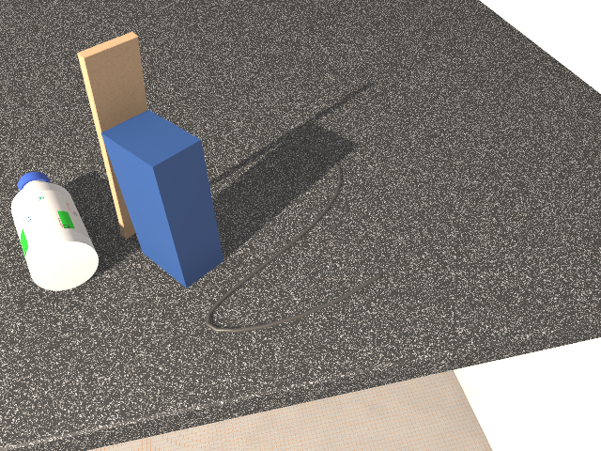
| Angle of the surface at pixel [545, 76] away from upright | 90 deg |
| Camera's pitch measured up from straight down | 46 deg |
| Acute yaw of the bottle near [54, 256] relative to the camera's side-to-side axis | 58 deg |
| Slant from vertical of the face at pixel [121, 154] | 0 deg |
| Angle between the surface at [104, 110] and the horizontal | 79 deg |
